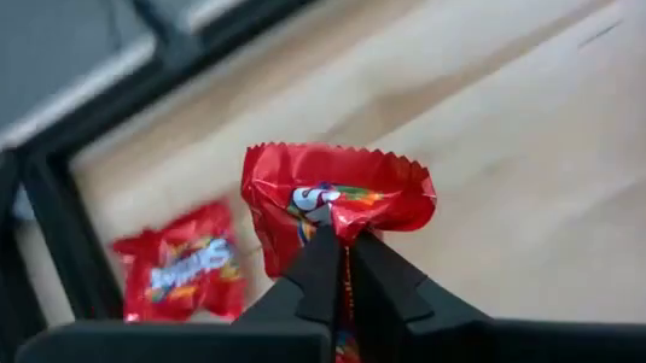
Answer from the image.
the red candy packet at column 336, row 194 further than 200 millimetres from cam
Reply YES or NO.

NO

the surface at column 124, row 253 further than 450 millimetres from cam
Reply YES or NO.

NO

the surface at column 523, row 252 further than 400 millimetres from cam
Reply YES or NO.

NO

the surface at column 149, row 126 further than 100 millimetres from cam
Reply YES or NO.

YES

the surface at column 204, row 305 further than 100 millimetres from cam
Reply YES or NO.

YES

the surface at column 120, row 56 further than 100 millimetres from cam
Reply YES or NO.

YES

